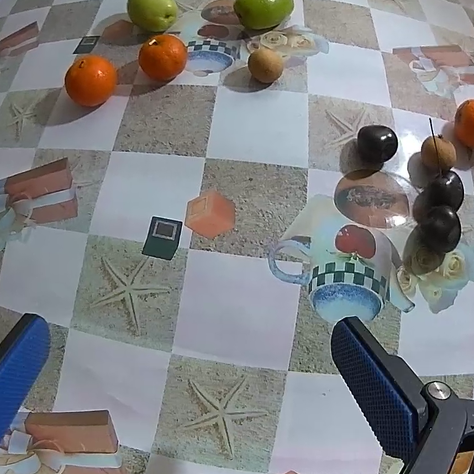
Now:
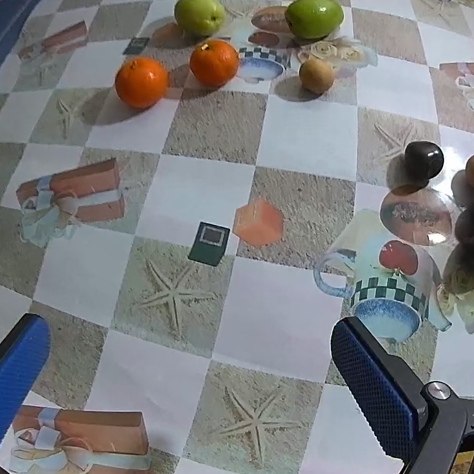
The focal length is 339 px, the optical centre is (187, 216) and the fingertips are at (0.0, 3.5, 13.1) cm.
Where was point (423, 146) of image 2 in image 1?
[376, 129]
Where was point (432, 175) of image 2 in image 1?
[386, 159]
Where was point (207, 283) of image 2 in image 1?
[162, 276]
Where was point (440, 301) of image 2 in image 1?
[401, 282]
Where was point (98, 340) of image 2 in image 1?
[59, 341]
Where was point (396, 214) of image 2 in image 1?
[350, 198]
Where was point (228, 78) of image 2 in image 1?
[177, 72]
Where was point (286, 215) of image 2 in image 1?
[238, 205]
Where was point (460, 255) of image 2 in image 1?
[419, 236]
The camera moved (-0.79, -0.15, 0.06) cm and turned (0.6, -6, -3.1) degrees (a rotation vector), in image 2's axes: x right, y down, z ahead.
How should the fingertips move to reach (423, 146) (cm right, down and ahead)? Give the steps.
Match in image 1: (376, 129)
Lens distortion: too large to triangulate
Depth ~ 17.1 cm
Right of the camera ~ 14.7 cm
Down from the camera ~ -4.4 cm
Offset = (right, down, depth) - fingertips = (14.7, -4.4, 17.1) - (0.0, 3.5, 13.1) = (14.7, -7.9, 4.0) cm
Is that point where the fingertips would close? no
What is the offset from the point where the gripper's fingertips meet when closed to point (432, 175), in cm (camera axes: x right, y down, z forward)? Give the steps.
Match in image 1: (386, 159)
Lens distortion: too large to triangulate
Depth ~ 17.2 cm
Right of the camera ~ 15.4 cm
Down from the camera ~ -2.6 cm
Offset = (right, down, depth) - fingertips = (15.4, -2.6, 17.2) - (0.0, 3.5, 13.1) = (15.4, -6.1, 4.1) cm
Is that point where the fingertips would close? no
